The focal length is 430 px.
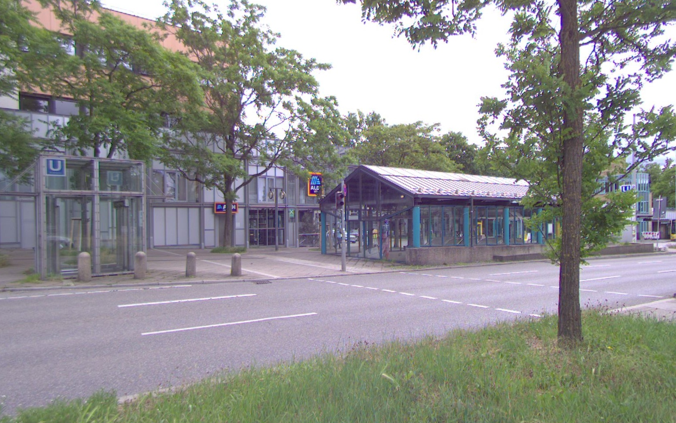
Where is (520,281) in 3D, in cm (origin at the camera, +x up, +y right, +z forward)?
(-185, 500, 1178)

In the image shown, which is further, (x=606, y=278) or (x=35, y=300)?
(x=606, y=278)

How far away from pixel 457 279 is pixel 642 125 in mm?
8092

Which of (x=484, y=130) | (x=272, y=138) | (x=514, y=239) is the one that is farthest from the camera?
(x=272, y=138)

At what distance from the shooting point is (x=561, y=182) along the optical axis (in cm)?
436

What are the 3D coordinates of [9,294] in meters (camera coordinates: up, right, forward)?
(-1.89, -7.82, 10.08)

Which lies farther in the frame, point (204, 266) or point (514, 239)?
point (514, 239)

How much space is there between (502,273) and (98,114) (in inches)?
585

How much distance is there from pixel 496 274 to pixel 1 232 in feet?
81.7

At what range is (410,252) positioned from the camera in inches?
726

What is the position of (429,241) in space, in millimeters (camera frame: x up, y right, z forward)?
(-1304, 4145, 19415)

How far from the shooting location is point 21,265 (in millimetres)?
14725

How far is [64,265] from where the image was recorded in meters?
14.4

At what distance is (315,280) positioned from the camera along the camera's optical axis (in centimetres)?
1286

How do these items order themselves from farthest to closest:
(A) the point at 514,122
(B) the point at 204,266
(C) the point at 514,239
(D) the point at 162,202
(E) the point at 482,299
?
(D) the point at 162,202 → (C) the point at 514,239 → (B) the point at 204,266 → (E) the point at 482,299 → (A) the point at 514,122

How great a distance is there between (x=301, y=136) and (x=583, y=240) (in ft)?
67.8

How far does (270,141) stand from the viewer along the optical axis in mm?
28453

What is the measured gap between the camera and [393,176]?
20.3 meters

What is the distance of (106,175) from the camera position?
1560 centimetres

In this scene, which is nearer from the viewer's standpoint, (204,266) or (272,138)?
(204,266)

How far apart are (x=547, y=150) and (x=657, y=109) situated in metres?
1.14

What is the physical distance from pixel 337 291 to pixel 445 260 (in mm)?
10612

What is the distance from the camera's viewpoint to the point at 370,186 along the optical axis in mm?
24745
